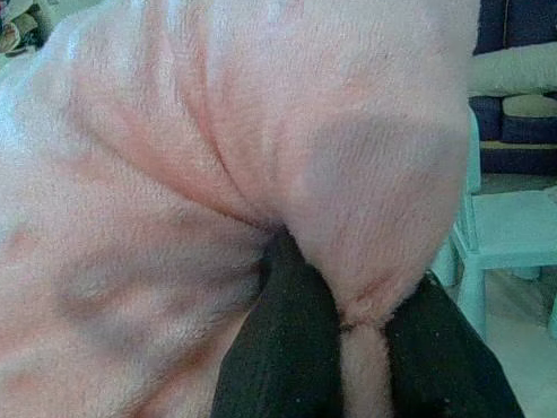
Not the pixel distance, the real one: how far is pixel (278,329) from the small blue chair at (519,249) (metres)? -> About 1.059m
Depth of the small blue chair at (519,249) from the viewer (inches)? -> About 38.5in
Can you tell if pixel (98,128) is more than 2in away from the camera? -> Yes
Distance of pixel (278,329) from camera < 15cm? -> Yes
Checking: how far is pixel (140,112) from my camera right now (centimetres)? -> About 10.0cm
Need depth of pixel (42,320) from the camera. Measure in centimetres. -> About 8.9cm
